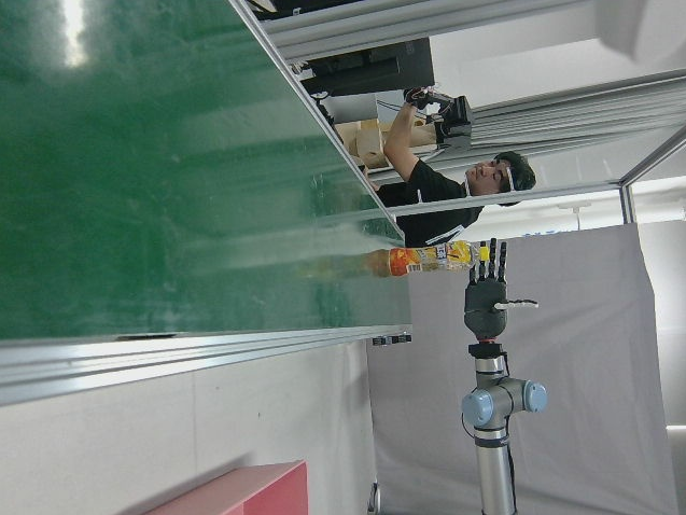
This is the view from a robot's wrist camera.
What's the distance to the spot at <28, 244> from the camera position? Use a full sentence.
The photo places the spot at <28, 244> at a depth of 16.8 cm.
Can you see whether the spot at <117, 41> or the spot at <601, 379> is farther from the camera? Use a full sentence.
Of the spot at <117, 41> and the spot at <601, 379>, the more distant from the viewpoint is the spot at <601, 379>.
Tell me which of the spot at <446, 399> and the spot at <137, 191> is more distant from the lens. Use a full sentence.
Of the spot at <446, 399> and the spot at <137, 191>, the more distant from the viewpoint is the spot at <446, 399>.
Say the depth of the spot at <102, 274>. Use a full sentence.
In camera coordinates, the spot at <102, 274> has a depth of 20.3 cm.
